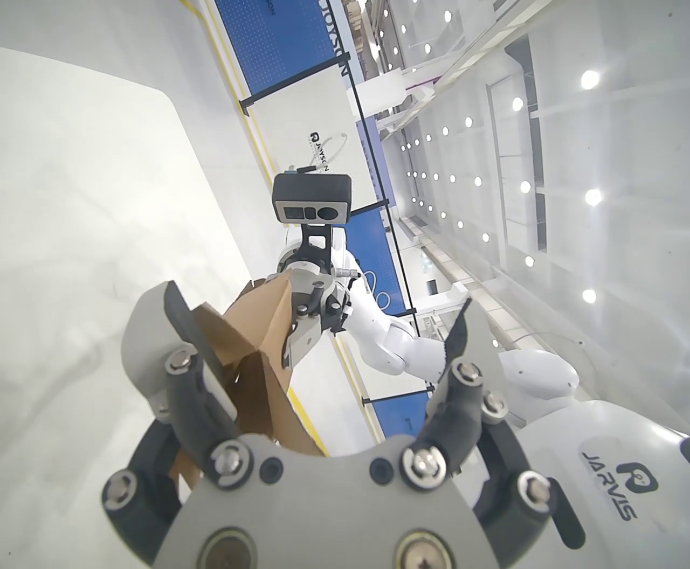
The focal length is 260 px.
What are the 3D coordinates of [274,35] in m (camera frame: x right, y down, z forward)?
(-0.531, -2.440, 2.331)

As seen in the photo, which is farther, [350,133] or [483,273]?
[483,273]

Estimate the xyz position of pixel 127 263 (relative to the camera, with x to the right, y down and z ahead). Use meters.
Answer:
(-0.277, -0.036, 0.343)

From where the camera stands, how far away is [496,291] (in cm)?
533.1

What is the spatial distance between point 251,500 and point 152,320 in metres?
0.07

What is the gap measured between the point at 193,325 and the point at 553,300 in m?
5.67

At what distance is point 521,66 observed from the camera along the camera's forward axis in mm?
3366

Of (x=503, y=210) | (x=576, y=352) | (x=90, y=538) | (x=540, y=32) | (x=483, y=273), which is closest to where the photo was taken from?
(x=90, y=538)

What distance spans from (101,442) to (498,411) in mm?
369

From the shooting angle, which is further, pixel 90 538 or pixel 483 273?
pixel 483 273

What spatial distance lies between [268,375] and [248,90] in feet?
10.91

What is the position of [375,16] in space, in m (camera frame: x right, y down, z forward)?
(0.868, -5.138, 4.522)

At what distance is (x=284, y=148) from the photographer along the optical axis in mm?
2783

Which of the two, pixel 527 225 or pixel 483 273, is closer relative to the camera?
pixel 527 225

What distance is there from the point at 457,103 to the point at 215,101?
15.785 feet

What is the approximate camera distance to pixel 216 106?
6.828ft

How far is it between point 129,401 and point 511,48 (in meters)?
5.57

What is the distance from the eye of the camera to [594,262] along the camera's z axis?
3390 mm

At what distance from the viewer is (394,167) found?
648.8cm

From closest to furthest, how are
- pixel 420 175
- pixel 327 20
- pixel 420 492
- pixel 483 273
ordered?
pixel 420 492 → pixel 327 20 → pixel 483 273 → pixel 420 175

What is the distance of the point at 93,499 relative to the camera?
23.0 cm

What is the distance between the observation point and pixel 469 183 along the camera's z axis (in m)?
5.29

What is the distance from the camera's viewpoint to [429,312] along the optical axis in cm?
588.6
